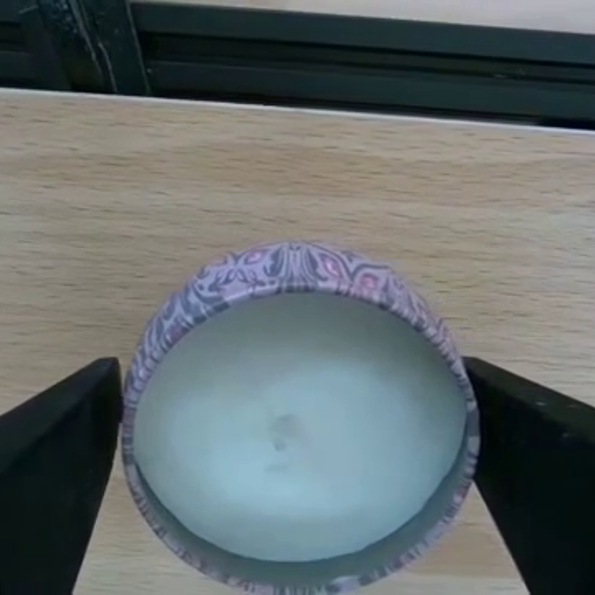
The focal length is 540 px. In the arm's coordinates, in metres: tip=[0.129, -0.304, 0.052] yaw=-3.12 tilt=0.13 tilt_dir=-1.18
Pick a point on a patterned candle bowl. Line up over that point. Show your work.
Patterned candle bowl: pixel (303, 438)
Where the gripper would land: (299, 386)
Gap right in the picture ≈ 0.000 m
Gap up in the picture ≈ -0.003 m
Picture right, in the arm's axes = (cos(yaw), sin(yaw)) = (cos(-3.12), sin(-3.12)) = (-1.000, -0.022)
Picture up, in the arm's axes = (-sin(yaw), cos(yaw)) = (0.022, -1.000)
Move = gap right × picture right + gap up × picture up = 0.000 × (-1.000, -0.022) + (-0.003) × (0.022, -1.000) = (0.000, 0.003) m
New position = tip + move = (0.129, -0.304) + (0.000, 0.003) = (0.129, -0.301) m
Distance to move = √(0.000² + 0.003²) = 0.003 m
Lined up to begin with (within 0.02 m)? 0.003 < 0.02, so yes
